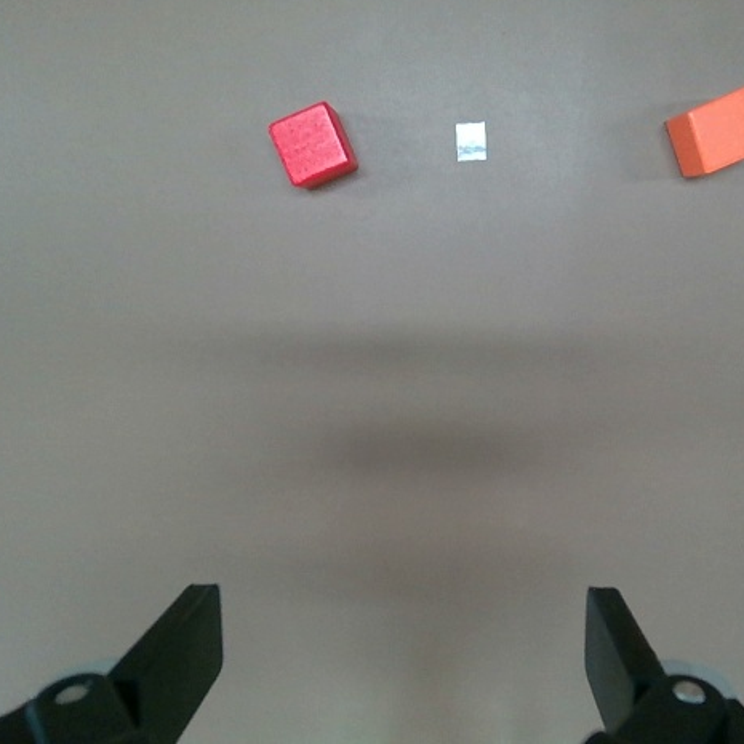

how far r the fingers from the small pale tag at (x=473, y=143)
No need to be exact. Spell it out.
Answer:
forty-three centimetres
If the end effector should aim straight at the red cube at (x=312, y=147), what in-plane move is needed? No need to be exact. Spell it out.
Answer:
nine centimetres left and twenty centimetres up
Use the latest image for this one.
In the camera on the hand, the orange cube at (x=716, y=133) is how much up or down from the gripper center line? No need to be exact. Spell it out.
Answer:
twenty-one centimetres up
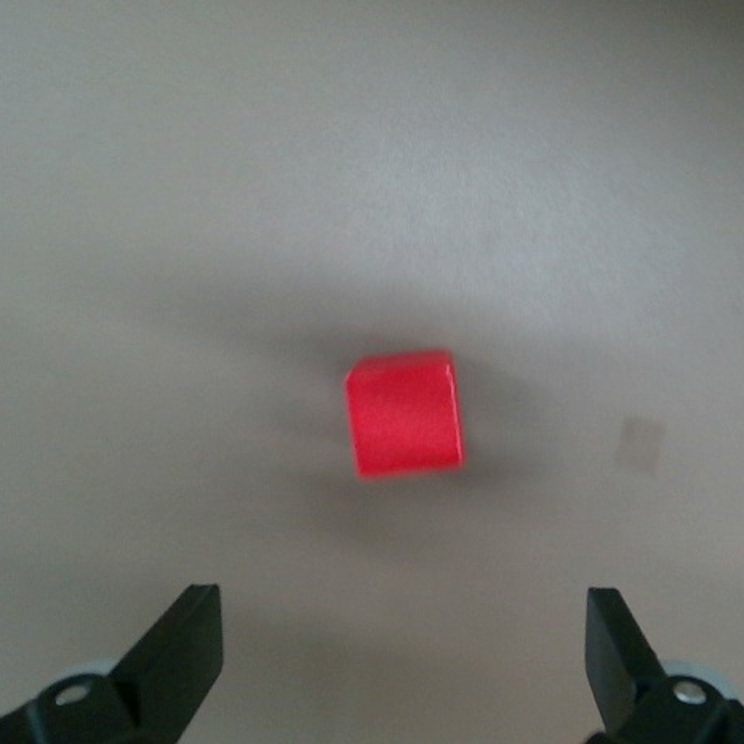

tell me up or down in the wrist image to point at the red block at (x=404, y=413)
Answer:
up
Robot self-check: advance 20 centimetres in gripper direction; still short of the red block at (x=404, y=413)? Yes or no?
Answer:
no
